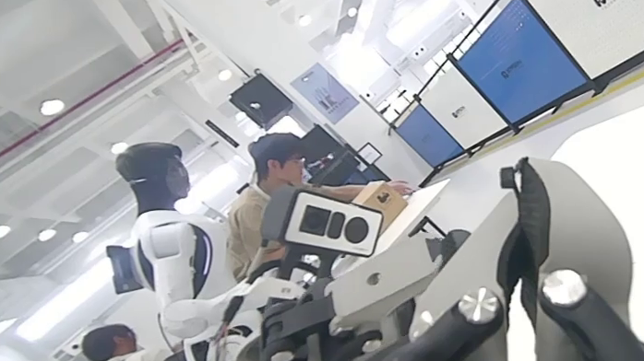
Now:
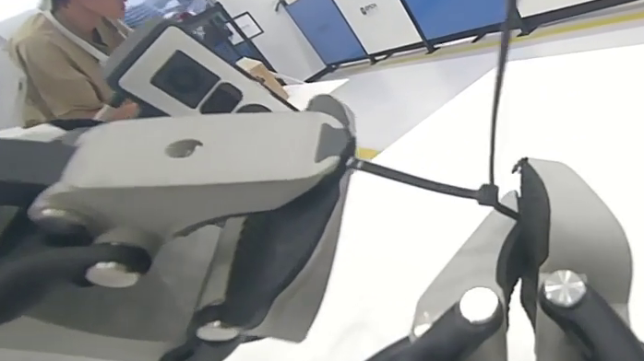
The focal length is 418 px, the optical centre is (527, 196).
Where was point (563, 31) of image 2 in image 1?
[636, 79]
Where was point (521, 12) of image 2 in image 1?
[590, 75]
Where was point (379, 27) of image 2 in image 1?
[470, 124]
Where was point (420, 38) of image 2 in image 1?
[505, 123]
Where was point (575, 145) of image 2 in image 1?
[640, 201]
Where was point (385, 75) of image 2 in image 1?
[482, 164]
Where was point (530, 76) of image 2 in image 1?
[596, 142]
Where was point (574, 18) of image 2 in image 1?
out of view
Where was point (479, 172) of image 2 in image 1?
hidden
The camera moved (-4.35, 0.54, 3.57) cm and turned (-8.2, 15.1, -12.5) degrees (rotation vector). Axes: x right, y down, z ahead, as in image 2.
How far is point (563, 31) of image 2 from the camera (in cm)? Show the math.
In image 1: (636, 79)
Lens distortion: small
Corrected for the turn = (636, 79) rotated by (8.2, -15.1, 12.5) degrees = (556, 33)
Disparity in x = 556 - 563 = -7 px, too small to triangulate
Depth ≈ 280.1 cm
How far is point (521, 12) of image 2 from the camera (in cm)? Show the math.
In image 1: (590, 75)
Lens distortion: small
Corrected for the turn = (590, 75) rotated by (8.2, -15.1, 12.5) degrees = (513, 15)
Disparity in x = 513 - 521 = -8 px, too small to triangulate
Depth ≈ 310.2 cm
